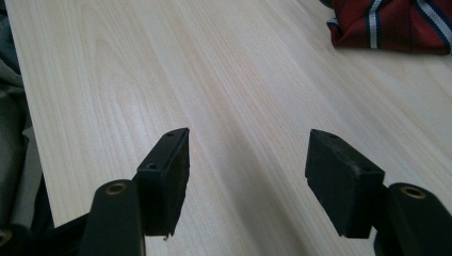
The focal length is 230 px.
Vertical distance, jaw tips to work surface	1.3 inches
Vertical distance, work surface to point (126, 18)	0.0 inches
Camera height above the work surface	5.6 inches
